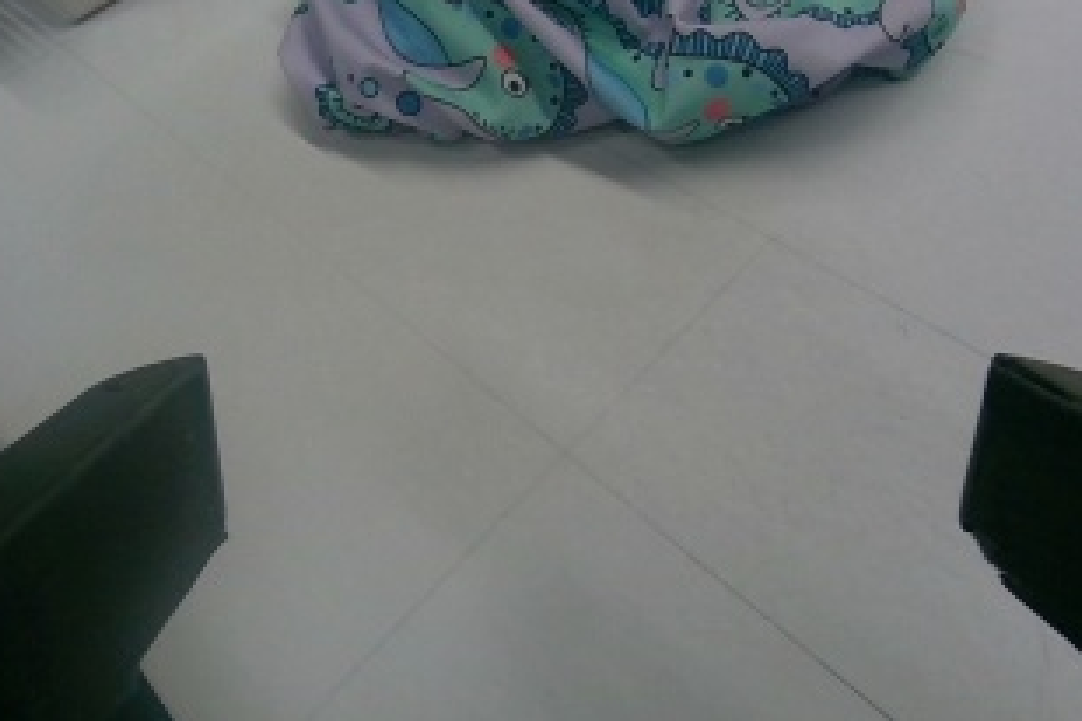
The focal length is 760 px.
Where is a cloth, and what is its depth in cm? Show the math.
Location: (621, 22)
Endpoints: (288, 29), (954, 29)
Span in the image = 954 − 288 = 666 px
Actual span ≈ 22.8 cm
Distance from the camera = focal length × actual span / span in the image = 760 × 22.8 / 666 = 26.0 cm
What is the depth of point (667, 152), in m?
0.253
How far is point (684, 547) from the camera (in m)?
0.182
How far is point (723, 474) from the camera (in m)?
0.191
